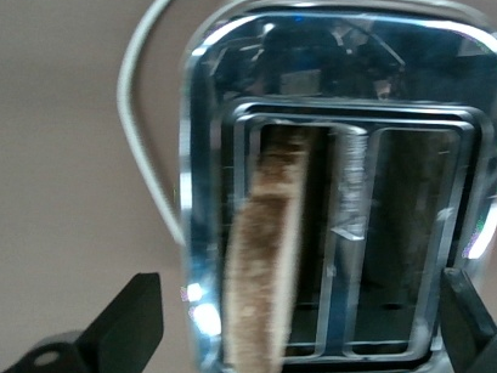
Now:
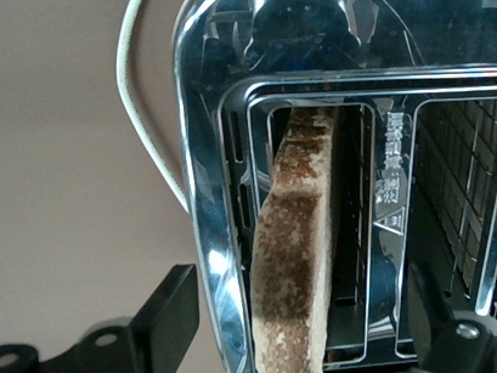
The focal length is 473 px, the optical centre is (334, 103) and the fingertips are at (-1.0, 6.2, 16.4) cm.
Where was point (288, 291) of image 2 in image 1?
[259, 271]
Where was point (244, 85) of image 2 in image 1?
[239, 103]
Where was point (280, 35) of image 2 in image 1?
[272, 66]
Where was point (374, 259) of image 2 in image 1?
[336, 265]
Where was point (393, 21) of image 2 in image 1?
[362, 62]
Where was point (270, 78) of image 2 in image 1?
[260, 99]
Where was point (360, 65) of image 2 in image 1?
[334, 94]
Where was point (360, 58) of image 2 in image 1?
[334, 89]
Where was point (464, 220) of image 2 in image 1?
[413, 236]
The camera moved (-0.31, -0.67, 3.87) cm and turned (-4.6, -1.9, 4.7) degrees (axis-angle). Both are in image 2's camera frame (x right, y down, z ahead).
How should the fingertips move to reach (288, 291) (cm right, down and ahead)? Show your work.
Match in image 1: (259, 271)
Lens distortion: small
Corrected for the turn = (259, 271) rotated by (4.6, 1.9, -4.7) degrees = (289, 233)
Disparity in y = 233 - 291 = -58 px
Pixels from centre = 233 - 103 = 130 px
Depth = (focal length · move down - pixels from centre · move ahead) / disparity = (473 · (-0.67) - 130 · 3.87) / (-58) = (-316.91 - 503.1) / (-58) = -820.01 / (-58) = 14.1 cm
Right of the camera = (x - centre x) · depth / focal length = (288 - 334) · 14.1 / 473 = -1.4 cm
Down from the camera = (y - centre y) · depth / focal length = (291 - 103) · 14.1 / 473 = 5.6 cm
Offset = (right, down, depth) - fingertips = (-1.4, 5.6, 14.1) - (-1.0, 6.2, 16.4) = (-0.4, -0.6, -2.3) cm
Between the fingers? yes
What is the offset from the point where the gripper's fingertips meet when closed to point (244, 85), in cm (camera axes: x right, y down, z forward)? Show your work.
Match in image 1: (239, 103)
Lens distortion: small
Corrected for the turn = (239, 103) rotated by (4.6, 1.9, -4.7) degrees = (254, 72)
Disparity in y = 72 - 85 = -13 px
Pixels from centre = 72 - 103 = -31 px
Depth = (focal length · move down - pixels from centre · move ahead) / disparity = (473 · (-0.67) - (-31) · 3.87) / (-13) = (-316.91 - (-119.97)) / (-13) = -196.94 / (-13) = 15.1 cm
Right of the camera = (x - centre x) · depth / focal length = (244 - 334) · 15.1 / 473 = -2.9 cm
Down from the camera = (y - centre y) · depth / focal length = (85 - 103) · 15.1 / 473 = -0.6 cm
Offset = (right, down, depth) - fingertips = (-2.9, -0.6, 15.1) - (-1.0, 6.2, 16.4) = (-1.9, -6.8, -1.3) cm
Between the fingers? no
